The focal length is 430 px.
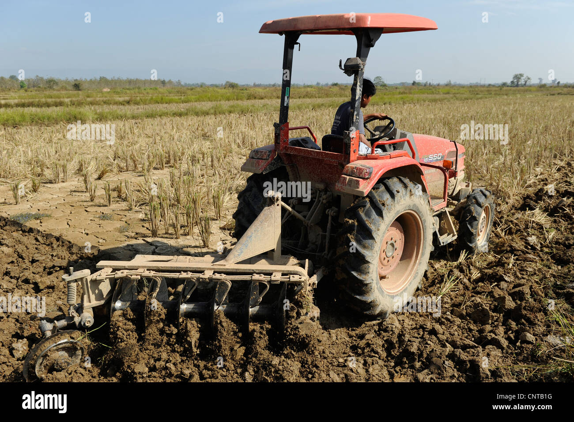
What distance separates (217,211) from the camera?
5.84 metres

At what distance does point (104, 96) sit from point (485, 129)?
21.2m

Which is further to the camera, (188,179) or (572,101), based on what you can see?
(572,101)

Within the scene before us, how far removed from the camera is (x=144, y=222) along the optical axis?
5.80 m

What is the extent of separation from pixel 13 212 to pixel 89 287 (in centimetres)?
382

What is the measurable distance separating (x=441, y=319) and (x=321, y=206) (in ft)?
4.74

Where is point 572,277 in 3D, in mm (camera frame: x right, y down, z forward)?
(2815, 657, 4211)

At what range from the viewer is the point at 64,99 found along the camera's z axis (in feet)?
67.4

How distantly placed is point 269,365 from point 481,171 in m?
6.24

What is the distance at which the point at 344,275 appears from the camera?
322 centimetres

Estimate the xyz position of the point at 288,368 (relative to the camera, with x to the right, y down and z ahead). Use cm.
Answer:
(1, 109, 295)

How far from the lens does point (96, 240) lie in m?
5.12

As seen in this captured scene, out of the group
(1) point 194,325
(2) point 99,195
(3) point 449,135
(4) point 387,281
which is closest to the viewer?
(1) point 194,325

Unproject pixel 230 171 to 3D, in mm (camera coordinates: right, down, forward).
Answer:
(-1057, -740, 7957)

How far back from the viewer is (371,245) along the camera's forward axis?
10.4 feet

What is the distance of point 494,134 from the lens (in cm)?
1130

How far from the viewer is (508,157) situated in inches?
330

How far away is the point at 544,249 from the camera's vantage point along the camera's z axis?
195 inches

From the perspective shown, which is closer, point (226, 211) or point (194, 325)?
point (194, 325)

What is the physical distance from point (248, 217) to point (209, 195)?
2462mm

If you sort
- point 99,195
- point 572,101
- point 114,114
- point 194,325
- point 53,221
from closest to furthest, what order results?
point 194,325
point 53,221
point 99,195
point 114,114
point 572,101

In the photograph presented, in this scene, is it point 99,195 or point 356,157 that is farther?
point 99,195

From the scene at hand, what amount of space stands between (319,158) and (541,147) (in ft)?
25.0
